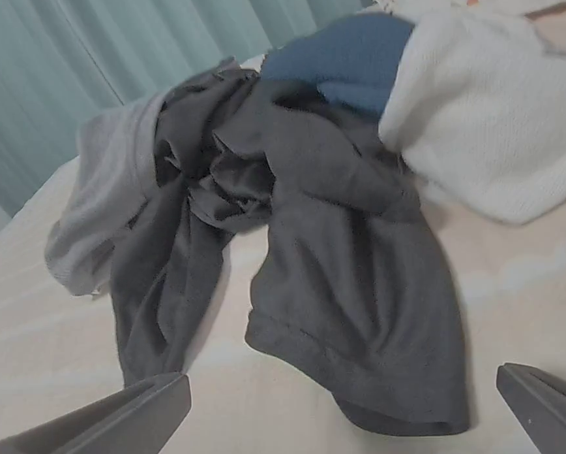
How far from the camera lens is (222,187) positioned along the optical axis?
0.937ft

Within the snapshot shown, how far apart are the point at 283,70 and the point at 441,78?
0.183 meters

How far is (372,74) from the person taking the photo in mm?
197

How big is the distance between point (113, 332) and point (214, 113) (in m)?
0.203

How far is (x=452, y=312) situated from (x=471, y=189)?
69 mm

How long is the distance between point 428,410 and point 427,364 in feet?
0.061

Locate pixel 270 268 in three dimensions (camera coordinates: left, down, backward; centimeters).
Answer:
(0.7, 2.3, -18.9)

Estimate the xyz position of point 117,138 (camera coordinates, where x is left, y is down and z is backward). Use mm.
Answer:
(167, -85, -318)

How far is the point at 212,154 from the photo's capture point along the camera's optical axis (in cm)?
29.1

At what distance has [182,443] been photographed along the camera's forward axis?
160 millimetres

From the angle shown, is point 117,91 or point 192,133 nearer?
point 192,133

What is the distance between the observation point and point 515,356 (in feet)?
0.360

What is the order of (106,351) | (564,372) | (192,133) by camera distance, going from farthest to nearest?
(192,133) > (106,351) > (564,372)

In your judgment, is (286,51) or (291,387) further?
(286,51)

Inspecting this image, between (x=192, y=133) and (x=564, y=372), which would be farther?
(x=192, y=133)

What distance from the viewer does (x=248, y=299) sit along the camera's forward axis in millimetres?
216

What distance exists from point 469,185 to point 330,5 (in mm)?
1295

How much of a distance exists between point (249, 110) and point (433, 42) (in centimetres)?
15.4

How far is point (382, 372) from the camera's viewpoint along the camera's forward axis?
12.6 centimetres

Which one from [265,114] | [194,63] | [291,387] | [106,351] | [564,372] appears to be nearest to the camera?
[564,372]

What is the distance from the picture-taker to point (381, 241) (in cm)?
17.4

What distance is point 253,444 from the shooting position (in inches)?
5.57

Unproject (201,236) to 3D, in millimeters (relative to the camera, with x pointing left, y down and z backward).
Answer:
(64, 7, -263)
